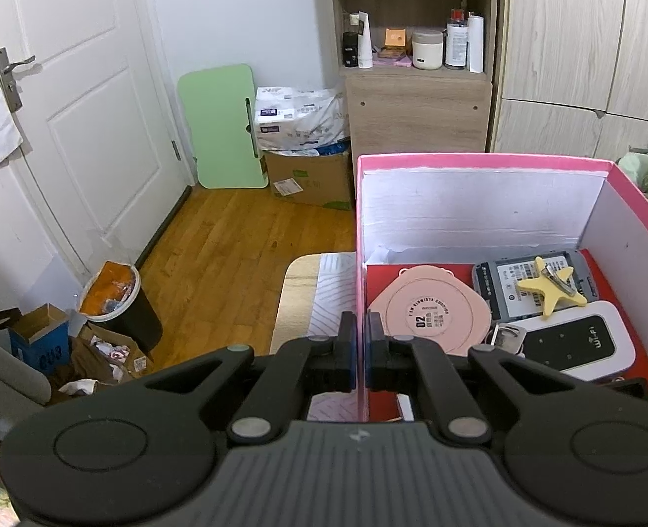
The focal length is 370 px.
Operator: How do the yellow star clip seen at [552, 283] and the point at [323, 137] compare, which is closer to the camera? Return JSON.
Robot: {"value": "yellow star clip seen at [552, 283]"}
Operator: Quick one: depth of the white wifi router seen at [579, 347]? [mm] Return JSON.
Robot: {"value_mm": 195}
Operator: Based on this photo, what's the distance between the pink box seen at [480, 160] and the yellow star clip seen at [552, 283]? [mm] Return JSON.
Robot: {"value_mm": 103}
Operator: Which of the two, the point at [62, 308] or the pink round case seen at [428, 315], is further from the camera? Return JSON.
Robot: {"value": "point at [62, 308]"}
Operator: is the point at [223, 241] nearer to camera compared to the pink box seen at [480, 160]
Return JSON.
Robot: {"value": false}
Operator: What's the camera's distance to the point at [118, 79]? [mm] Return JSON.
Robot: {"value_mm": 1169}
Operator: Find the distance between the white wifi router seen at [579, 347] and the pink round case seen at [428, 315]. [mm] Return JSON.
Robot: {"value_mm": 107}
